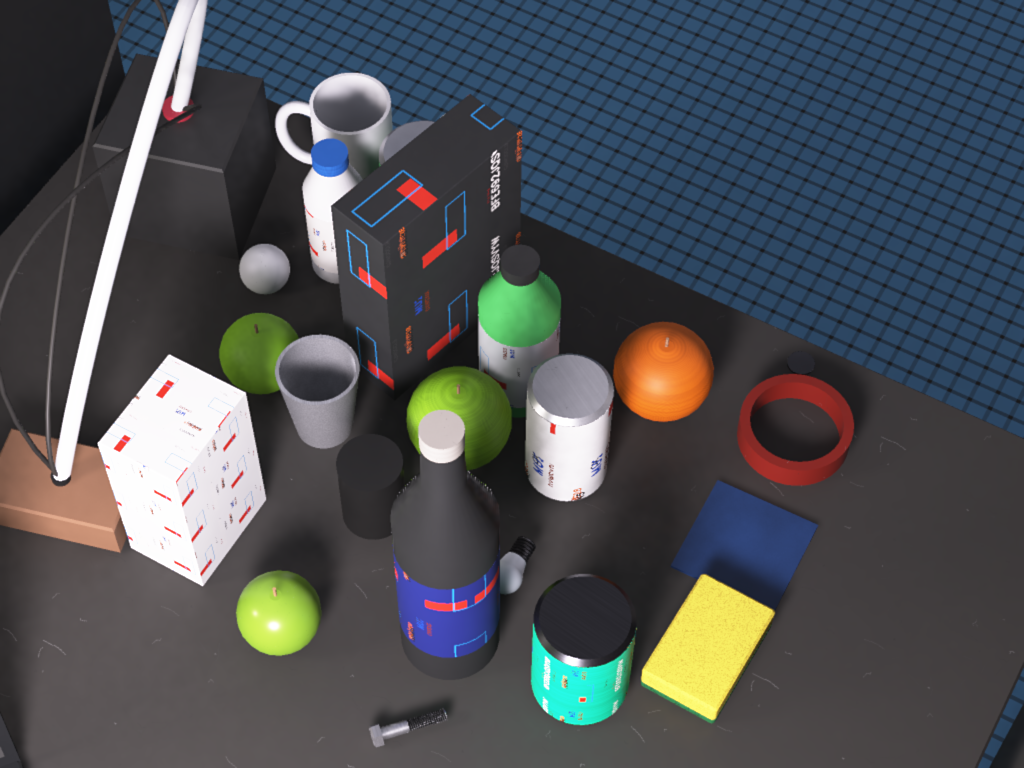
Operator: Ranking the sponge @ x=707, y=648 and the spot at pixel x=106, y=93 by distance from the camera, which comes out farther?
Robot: Probably the spot at pixel x=106, y=93.
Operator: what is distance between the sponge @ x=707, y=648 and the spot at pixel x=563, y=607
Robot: Approximately 0.14 m.
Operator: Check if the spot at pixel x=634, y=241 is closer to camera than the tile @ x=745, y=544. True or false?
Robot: false
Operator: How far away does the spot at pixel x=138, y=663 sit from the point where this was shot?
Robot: Roughly 1.53 m.
